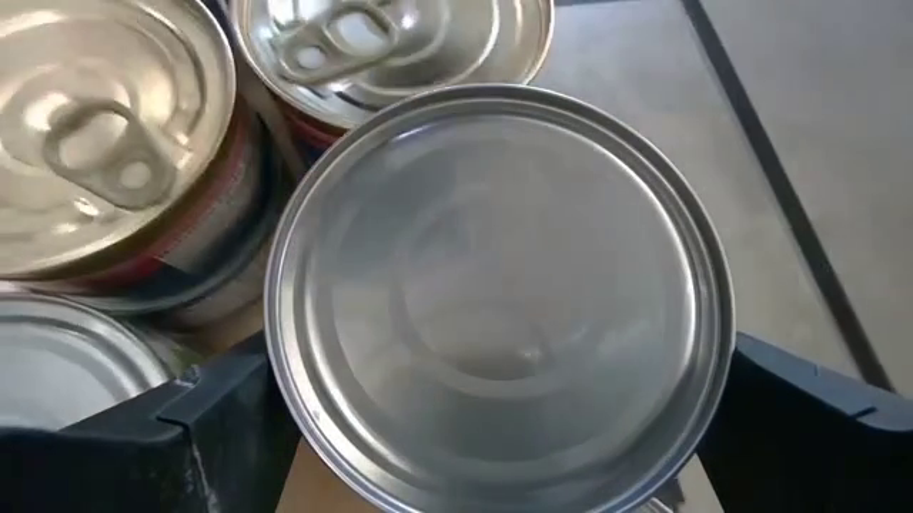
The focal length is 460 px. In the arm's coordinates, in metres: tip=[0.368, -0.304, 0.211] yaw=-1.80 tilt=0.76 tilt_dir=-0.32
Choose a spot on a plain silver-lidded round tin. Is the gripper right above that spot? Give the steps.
Plain silver-lidded round tin: at (498, 291)
Spot straight below the gripper: (500, 336)
Error right in the picture ≈ -0.006 m
Error up in the picture ≈ 0.002 m
Picture right, in the arm's axes = (cos(yaw), sin(yaw)) = (cos(-1.80), sin(-1.80)) = (-0.227, -0.974)
Picture up, in the arm's axes = (-sin(yaw), cos(yaw)) = (0.974, -0.227)
Move = error right × picture right + error up × picture up = -0.006 × (-0.227, -0.974) + 0.002 × (0.974, -0.227) = (0.003, 0.005) m
Target = tip + move = (0.368, -0.304) + (0.003, 0.005) = (0.371, -0.299) m
Distance to move = √(0.003² + 0.005²) = 0.006 m
Lined up (within 0.02 m)? 0.006 < 0.02, so yes
